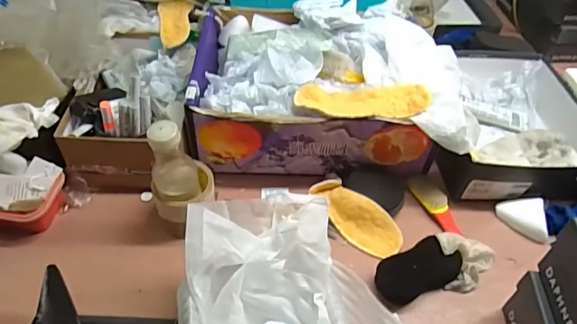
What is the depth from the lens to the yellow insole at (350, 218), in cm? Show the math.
Edge pixels: (317, 183), (396, 253)
True size parallel to the image plane ≈ 16.8 cm
Apparent size = sqrt((396 - 317)^2 + (253 - 183)^2) = 106 px
Focal length ≈ 450 px
Distance from the camera = focal length * true size / apparent size = 450 * 16.8 / 106 = 71.3 cm
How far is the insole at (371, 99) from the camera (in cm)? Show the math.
Edge pixels: (294, 100), (431, 101)
True size parallel to the image plane ≈ 21.0 cm
Apparent size = sqrt((431 - 294)^2 + (101 - 100)^2) = 137 px
Distance from the camera = focal length * true size / apparent size = 450 * 21.0 / 137 = 69.0 cm
